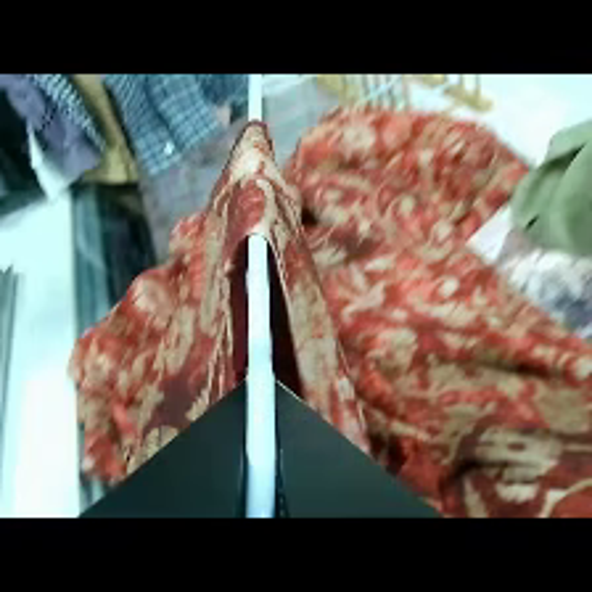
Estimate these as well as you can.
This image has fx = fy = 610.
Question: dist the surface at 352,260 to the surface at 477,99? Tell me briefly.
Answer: Straight-line distance, the surface at 352,260 to the surface at 477,99: 16.9 inches.

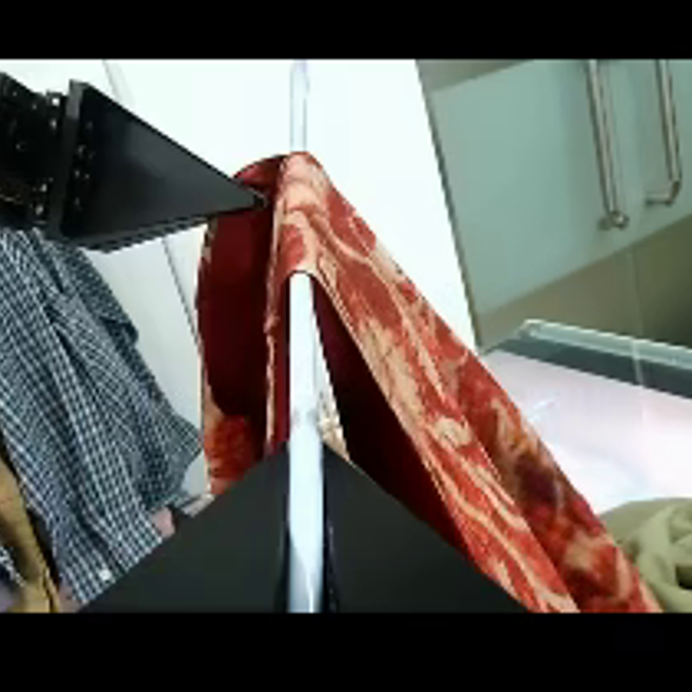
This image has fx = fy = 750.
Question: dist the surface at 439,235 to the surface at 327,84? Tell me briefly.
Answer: Straight-line distance, the surface at 439,235 to the surface at 327,84: 17.9 inches.

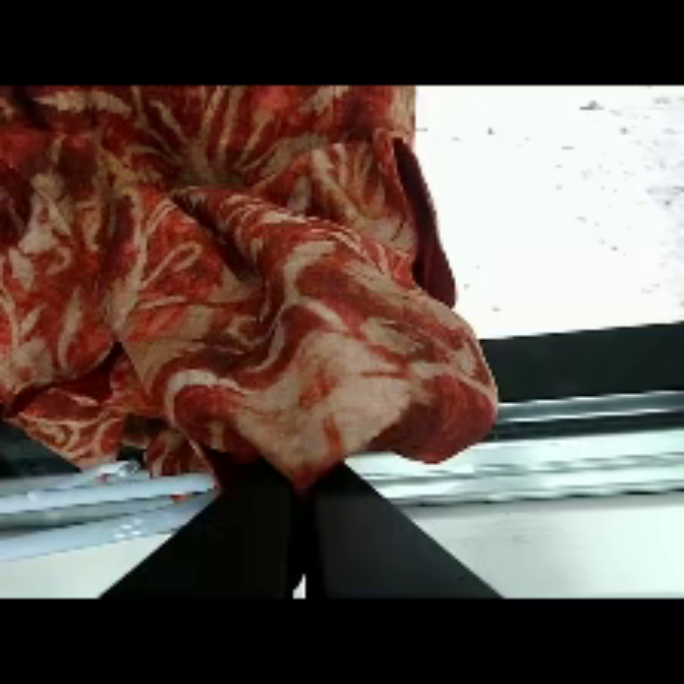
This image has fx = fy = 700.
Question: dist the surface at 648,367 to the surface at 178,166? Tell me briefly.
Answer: Straight-line distance, the surface at 648,367 to the surface at 178,166: 11.7 inches.

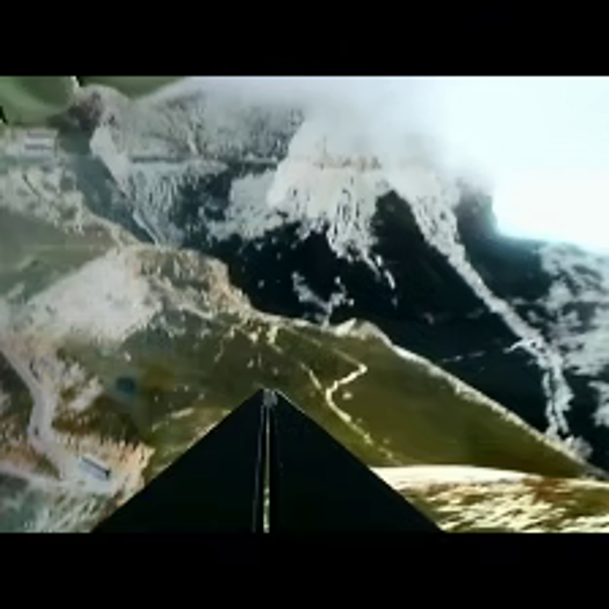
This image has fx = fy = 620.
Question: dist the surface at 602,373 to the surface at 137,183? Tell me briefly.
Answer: Straight-line distance, the surface at 602,373 to the surface at 137,183: 14.2 inches.

